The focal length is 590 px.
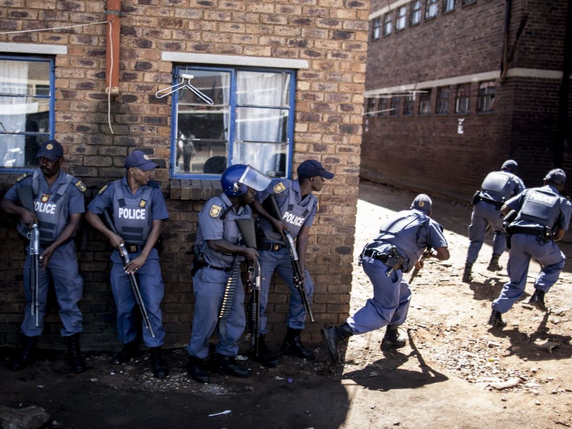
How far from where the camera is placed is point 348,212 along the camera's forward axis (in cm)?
586

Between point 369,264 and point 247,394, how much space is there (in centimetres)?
163

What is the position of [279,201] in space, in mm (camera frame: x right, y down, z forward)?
(-56, -123, 5445)

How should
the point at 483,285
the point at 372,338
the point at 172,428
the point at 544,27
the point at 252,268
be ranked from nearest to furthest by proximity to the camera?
the point at 172,428
the point at 252,268
the point at 372,338
the point at 483,285
the point at 544,27

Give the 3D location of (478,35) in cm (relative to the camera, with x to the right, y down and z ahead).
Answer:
(514, -478, 1571)

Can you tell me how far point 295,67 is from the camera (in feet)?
18.3

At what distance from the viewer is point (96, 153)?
17.9 ft

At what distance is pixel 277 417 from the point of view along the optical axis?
457 centimetres

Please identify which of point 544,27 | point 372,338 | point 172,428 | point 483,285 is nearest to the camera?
point 172,428

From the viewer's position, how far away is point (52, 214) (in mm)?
5040

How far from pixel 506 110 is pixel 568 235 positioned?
4.30 meters

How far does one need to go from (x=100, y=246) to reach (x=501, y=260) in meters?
6.49

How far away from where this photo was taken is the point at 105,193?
5118mm

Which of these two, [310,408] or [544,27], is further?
[544,27]

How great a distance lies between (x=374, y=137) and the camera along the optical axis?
2304 cm

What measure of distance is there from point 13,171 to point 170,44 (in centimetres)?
188

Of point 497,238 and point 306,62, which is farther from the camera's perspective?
point 497,238

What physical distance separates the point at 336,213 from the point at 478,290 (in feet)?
10.3

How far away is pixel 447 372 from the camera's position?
5585 millimetres

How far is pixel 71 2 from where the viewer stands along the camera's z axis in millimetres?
5276

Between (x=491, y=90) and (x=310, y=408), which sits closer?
(x=310, y=408)

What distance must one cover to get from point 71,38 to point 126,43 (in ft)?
1.57

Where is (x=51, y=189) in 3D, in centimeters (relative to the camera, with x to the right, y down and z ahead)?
(-198, -21, 508)
